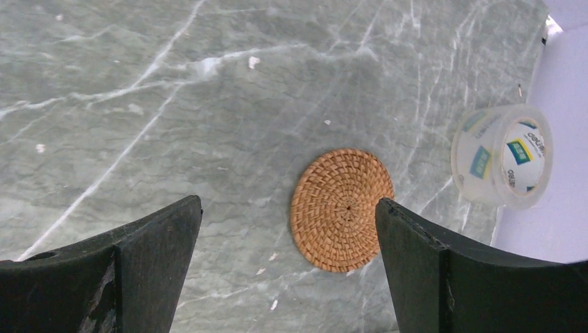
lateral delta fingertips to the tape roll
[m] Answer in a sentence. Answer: It's 0.201 meters right.
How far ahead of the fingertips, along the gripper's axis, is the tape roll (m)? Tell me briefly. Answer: 0.120 meters along the approach axis.
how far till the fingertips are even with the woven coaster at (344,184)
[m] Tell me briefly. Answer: 0.071 meters or so.
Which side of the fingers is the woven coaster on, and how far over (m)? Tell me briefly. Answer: For the woven coaster: 0.043 meters right.
